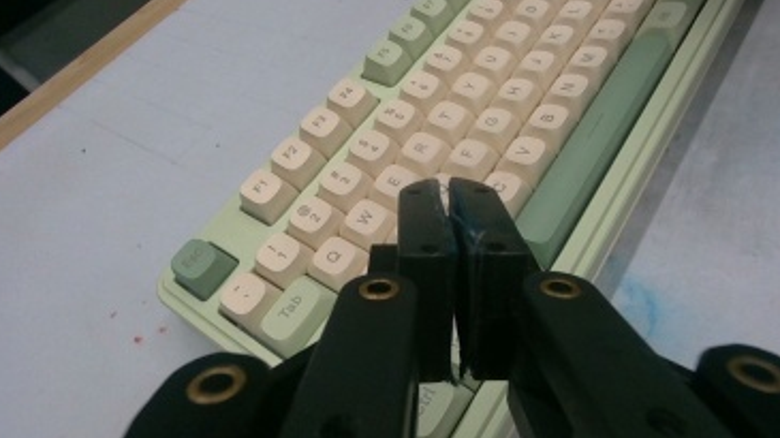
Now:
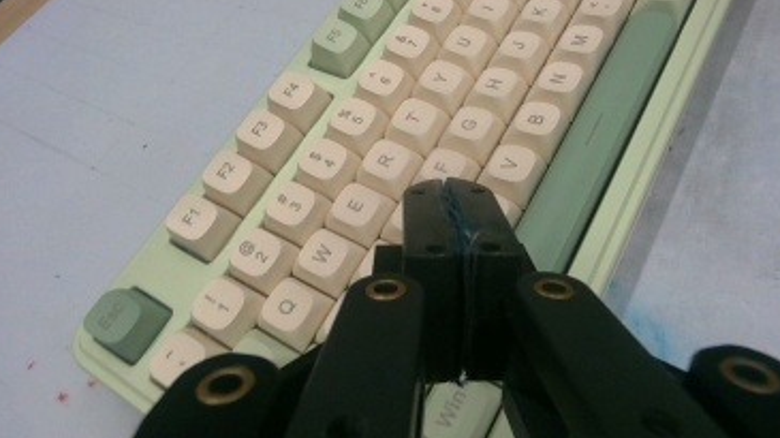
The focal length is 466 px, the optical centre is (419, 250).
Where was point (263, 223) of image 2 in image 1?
[318, 193]
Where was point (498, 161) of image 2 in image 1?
[514, 149]
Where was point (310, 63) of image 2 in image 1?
[363, 74]
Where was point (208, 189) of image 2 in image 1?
[275, 166]
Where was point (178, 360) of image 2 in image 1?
[243, 292]
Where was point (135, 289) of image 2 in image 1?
[210, 243]
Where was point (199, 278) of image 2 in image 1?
[263, 235]
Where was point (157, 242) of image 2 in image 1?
[230, 208]
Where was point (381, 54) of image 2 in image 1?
[422, 67]
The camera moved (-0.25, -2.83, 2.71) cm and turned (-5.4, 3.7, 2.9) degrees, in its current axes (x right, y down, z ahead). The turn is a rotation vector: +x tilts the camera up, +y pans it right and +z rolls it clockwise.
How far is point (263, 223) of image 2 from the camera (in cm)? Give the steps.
In image 1: (318, 193)
Lens distortion: small
Without the rotation = (318, 193) rotated by (5.4, -3.7, -2.9) degrees = (280, 153)
Parallax in y = 153 − 223 = -70 px
Pixels from centre = 153 − 250 = -97 px
Depth = (focal length × move down − pixels from centre × move ahead) ÷ parallax = (466 × (-2.83) − (-97) × 2.71) ÷ (-70) = (-1318.78 − (-262.87)) ÷ (-70) = -1055.91 ÷ (-70) = 15.1 cm
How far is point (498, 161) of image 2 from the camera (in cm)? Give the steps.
In image 1: (514, 149)
Lens distortion: small
Without the rotation = (514, 149) rotated by (5.4, -3.7, -2.9) degrees = (479, 99)
Parallax in y = 99 − 161 = -62 px
Pixels from centre = 99 − 250 = -151 px
Depth = (focal length × move down − pixels from centre × move ahead) ÷ parallax = (466 × (-2.83) − (-151) × 2.71) ÷ (-62) = (-1318.78 − (-409.21)) ÷ (-62) = -909.57 ÷ (-62) = 14.7 cm
